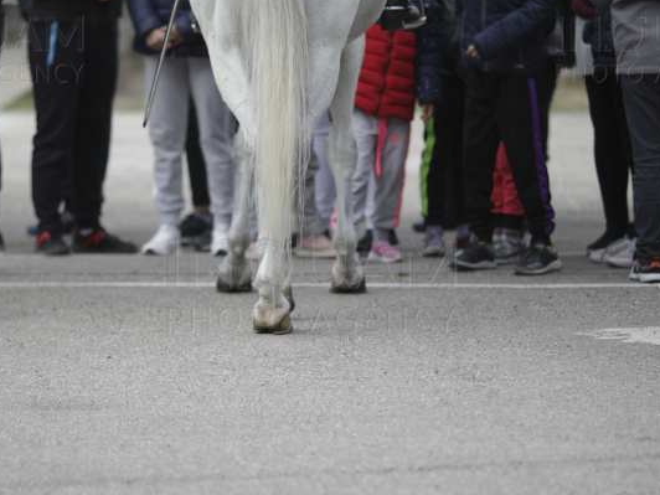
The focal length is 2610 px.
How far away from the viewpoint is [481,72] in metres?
16.8

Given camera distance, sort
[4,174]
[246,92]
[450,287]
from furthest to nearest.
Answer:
[4,174]
[450,287]
[246,92]

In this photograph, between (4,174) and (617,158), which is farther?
(4,174)

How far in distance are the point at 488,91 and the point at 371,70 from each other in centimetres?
153

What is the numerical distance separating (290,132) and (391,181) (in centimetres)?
691

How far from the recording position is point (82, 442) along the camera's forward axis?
8471 millimetres

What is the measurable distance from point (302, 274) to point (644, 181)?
2.30 m

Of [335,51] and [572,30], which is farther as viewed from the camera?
[572,30]

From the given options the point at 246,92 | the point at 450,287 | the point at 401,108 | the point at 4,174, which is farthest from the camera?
the point at 4,174

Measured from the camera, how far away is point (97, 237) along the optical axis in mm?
19522

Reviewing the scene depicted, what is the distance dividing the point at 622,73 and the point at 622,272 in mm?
1447

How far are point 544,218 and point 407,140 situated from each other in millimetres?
2308

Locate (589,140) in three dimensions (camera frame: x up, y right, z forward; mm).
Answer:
(1605, 3911, 39272)

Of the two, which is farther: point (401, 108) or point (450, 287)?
point (401, 108)

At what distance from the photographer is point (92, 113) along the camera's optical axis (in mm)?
19409

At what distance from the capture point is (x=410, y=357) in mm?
11068

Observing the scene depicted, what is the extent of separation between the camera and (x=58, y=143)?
1887 centimetres

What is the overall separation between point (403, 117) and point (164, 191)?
1986 mm

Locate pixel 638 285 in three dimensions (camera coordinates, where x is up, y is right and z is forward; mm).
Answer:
(-224, 1795, 15183)

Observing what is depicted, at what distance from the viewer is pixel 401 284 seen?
15611 millimetres

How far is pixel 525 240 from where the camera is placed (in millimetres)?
19341

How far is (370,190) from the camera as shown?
18.5m

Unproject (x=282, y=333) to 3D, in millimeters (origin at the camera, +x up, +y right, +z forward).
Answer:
(-403, -225, 12252)
